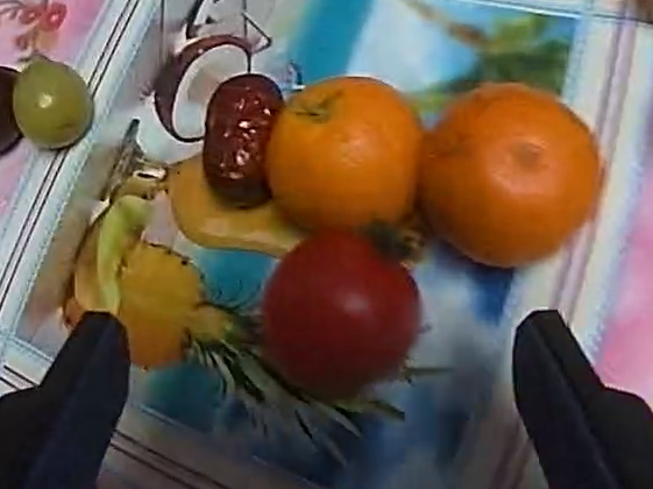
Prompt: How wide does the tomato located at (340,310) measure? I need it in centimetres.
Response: Around 3.1 centimetres across.

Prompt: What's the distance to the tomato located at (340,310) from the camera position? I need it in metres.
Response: Around 0.131 metres.

